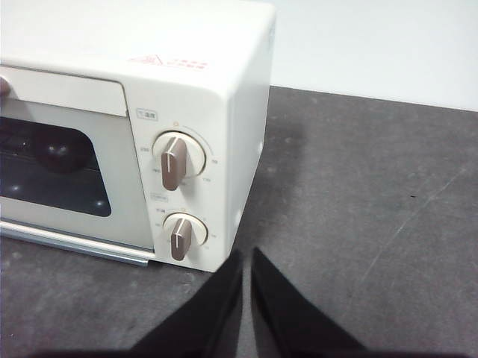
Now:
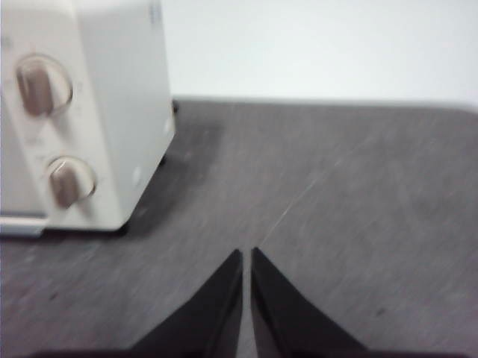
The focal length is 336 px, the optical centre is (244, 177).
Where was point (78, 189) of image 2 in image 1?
[191, 241]
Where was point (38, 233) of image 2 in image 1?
[145, 264]
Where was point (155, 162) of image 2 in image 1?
[247, 192]
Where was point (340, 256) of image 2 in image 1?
[432, 328]
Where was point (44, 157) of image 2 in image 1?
[164, 210]
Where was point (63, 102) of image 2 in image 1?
[195, 173]
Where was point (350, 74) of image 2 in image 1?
[449, 83]
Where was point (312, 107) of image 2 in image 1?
[399, 115]
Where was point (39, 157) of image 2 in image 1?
[160, 210]
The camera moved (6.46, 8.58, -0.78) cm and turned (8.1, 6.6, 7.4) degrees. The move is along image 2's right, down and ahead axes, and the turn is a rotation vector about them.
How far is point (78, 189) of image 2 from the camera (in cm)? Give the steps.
In image 1: (191, 241)
Lens distortion: small
Without the rotation = (191, 241) rotated by (-8.1, -6.6, -7.4) degrees = (160, 304)
Parallax in y = 304 - 189 = 115 px
Pixels from centre = 304 - 177 = 127 px
Depth = (focal length · move down - pixels from centre · move ahead) / parallax = (336 · 8.58 - 127 · (-0.78)) / 115 = (2882.88 - (-99.06)) / 115 = 2981.94 / 115 = 25.9 cm
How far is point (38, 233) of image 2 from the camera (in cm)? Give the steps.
In image 1: (145, 264)
Lens distortion: small
Without the rotation = (145, 264) rotated by (-8.1, -6.6, -7.4) degrees = (111, 338)
Parallax in y = 338 - 233 = 105 px
Pixels from centre = 338 - 177 = 161 px
Depth = (focal length · move down - pixels from centre · move ahead) / parallax = (336 · 8.58 - 161 · (-0.78)) / 105 = (2882.88 - (-125.58)) / 105 = 3008.46 / 105 = 28.7 cm
